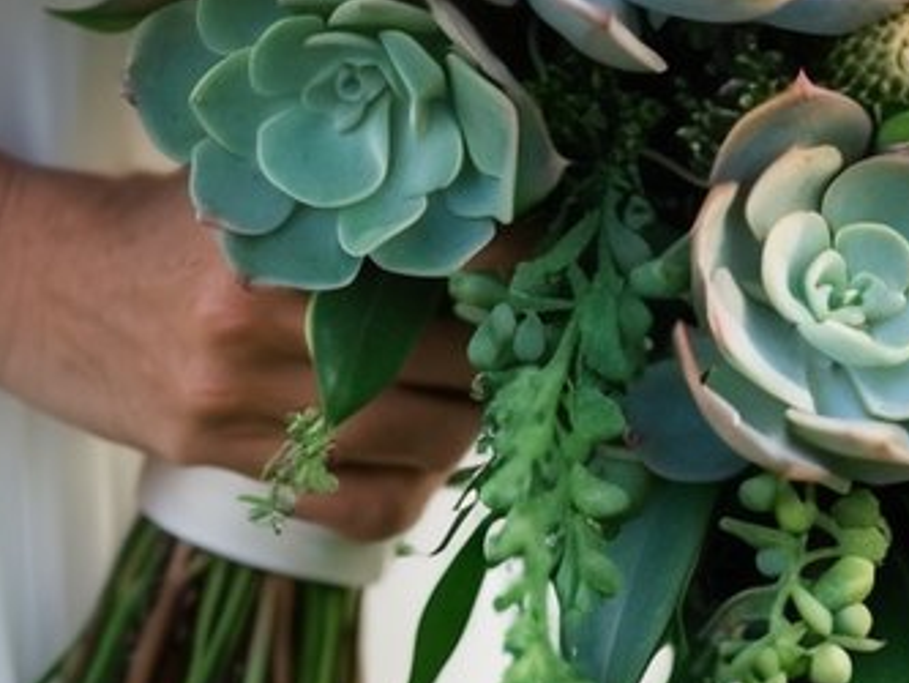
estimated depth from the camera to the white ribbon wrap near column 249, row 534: 119.9 centimetres
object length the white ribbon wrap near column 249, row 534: 6.2 centimetres
